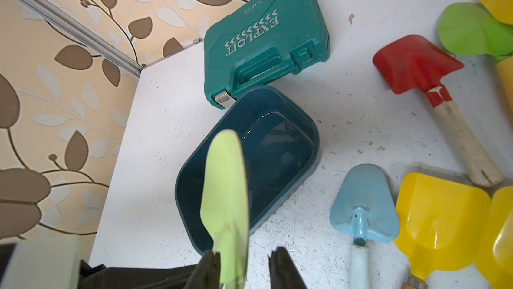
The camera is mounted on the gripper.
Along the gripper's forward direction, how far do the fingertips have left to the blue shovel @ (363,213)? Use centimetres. 11.9 centimetres.
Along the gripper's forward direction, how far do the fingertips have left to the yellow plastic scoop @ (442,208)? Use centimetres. 10.1 centimetres.
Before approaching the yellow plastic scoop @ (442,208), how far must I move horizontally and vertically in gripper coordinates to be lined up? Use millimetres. Right: 209 millimetres / down: 62 millimetres.
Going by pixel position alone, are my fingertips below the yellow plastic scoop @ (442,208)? Yes.
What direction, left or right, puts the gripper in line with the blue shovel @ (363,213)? Right.
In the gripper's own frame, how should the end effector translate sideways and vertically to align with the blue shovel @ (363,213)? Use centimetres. Right: 14.3 centimetres / down: 8.5 centimetres.
